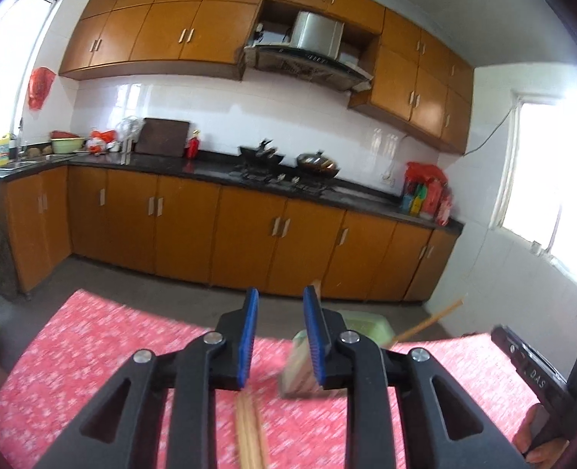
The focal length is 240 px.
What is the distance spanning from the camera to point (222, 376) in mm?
65

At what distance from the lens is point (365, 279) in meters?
1.629

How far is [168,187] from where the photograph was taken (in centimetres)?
118.0

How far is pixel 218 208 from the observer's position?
1.276 metres

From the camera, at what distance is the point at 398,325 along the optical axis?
1.560 meters

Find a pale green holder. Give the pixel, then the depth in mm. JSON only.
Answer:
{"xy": [362, 323], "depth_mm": 316}

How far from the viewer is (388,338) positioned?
0.282m

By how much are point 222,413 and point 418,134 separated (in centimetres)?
219.3

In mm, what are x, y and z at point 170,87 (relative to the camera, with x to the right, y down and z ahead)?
(-923, -1169, 1415)

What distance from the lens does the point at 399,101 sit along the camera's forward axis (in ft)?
4.533

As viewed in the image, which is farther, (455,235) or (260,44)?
(455,235)

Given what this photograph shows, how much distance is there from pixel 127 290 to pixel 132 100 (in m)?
1.498

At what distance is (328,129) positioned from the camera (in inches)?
68.61

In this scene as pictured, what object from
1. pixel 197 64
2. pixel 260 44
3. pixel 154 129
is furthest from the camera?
pixel 154 129

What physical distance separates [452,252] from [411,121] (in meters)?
1.153

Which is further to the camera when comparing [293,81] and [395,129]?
[395,129]

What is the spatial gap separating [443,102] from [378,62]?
68.2 cm

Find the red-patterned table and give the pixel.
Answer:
(91, 354)

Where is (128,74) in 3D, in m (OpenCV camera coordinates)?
(-1.290, -1.322, 1.244)
